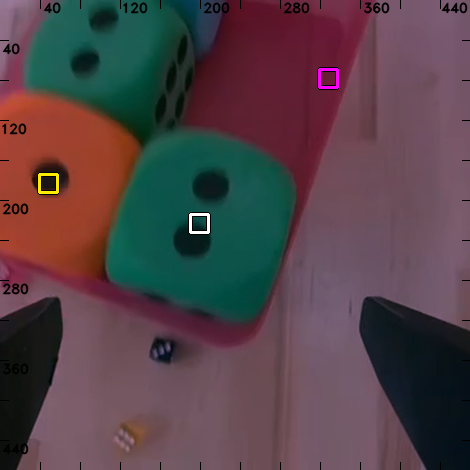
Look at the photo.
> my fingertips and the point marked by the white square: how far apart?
Distance from the fingertips to the point marked by the white square: 0.085 m.
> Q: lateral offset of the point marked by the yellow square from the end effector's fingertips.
With respect to the gripper tips, the lateral displacement of the point marked by the yellow square is 0.071 m left.
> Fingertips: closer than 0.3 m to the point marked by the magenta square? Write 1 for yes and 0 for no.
1
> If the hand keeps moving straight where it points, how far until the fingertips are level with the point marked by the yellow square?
Depth-wise, along the approach, the point marked by the yellow square lies in front of the fingers by 0.102 m.
